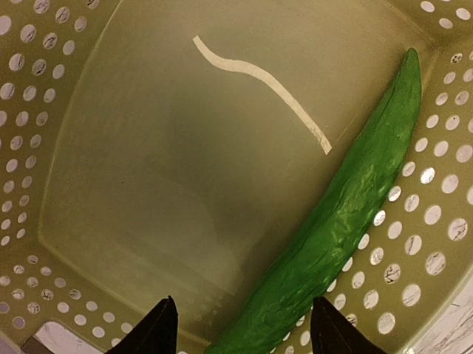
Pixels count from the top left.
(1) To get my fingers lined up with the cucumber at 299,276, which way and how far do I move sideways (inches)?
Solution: right 1.1 in
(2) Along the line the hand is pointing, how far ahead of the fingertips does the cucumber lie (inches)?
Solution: 1.0 in
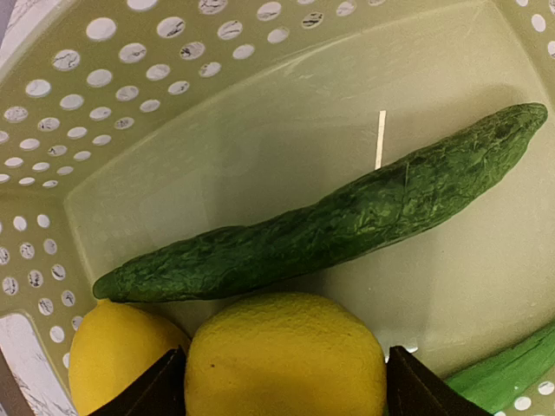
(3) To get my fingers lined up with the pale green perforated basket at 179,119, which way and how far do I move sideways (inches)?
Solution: left 2.0 in
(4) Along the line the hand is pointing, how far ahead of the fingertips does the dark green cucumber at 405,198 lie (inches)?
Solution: 0.8 in
